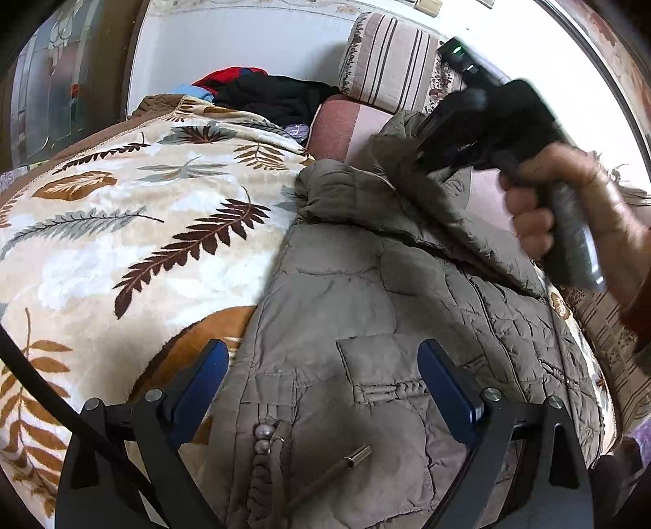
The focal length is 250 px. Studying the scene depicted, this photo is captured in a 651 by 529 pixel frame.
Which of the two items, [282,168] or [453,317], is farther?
[282,168]

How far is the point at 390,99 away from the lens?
53.0 centimetres

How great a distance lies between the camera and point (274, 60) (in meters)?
0.641

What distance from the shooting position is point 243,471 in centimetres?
9.0

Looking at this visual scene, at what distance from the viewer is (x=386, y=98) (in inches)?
20.90

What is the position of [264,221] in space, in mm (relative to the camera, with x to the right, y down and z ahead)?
(-71, -62, 291)

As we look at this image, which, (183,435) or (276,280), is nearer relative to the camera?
(183,435)

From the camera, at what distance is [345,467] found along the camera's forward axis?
0.336ft

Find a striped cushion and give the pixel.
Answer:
(390, 60)

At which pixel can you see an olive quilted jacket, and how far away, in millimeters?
(390, 325), 193 millimeters

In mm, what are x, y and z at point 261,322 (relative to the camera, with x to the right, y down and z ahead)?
(-43, 35, 171)

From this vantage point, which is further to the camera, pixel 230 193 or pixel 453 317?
pixel 230 193

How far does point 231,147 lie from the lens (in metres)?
0.438

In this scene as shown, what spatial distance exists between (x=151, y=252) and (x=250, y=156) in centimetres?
32.8

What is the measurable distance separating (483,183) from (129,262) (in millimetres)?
798

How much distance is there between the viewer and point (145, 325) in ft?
0.487

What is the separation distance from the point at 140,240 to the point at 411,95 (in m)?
0.689

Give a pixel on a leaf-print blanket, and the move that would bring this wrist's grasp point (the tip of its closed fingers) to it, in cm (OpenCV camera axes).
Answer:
(122,228), offset (-21.7, -8.3, 7.3)

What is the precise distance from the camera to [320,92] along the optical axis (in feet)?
1.999

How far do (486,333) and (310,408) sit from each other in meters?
0.208
